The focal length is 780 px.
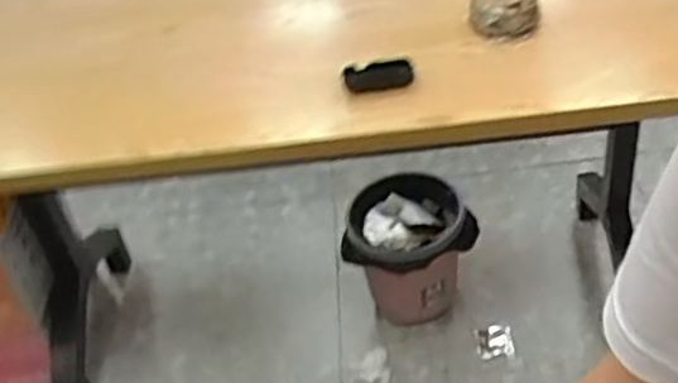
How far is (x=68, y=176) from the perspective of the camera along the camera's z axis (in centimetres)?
113.3

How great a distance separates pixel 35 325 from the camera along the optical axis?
157.3 centimetres

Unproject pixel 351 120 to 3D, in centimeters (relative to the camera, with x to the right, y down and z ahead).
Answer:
(1.9, -10.2, 111.5)

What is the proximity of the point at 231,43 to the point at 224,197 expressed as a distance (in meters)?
0.749

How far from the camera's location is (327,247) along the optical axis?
196.0cm

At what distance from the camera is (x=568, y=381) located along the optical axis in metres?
1.581

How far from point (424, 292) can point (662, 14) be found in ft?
2.391

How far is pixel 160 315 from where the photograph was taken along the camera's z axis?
1.790 meters

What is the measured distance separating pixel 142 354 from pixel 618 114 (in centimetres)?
113.6

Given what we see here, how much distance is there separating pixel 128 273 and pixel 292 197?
17.09 inches

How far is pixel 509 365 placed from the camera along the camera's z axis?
1.629 metres

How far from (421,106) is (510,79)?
0.543 feet

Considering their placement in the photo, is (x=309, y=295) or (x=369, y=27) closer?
(x=369, y=27)

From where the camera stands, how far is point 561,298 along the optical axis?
174.0 cm

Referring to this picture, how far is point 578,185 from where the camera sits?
192.8 cm

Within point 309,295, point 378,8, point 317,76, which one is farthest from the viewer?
point 309,295

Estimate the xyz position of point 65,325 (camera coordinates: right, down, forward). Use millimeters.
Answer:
(-552, 271, 1640)

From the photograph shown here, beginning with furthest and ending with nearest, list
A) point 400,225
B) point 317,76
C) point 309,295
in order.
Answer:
point 309,295 > point 400,225 > point 317,76

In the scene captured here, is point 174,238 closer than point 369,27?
No

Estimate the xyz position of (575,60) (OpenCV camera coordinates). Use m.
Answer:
(0.375, -0.208, 1.200)

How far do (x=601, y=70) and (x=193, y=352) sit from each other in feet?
3.460

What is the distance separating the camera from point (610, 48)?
1211 millimetres

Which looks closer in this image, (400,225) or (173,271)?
(400,225)
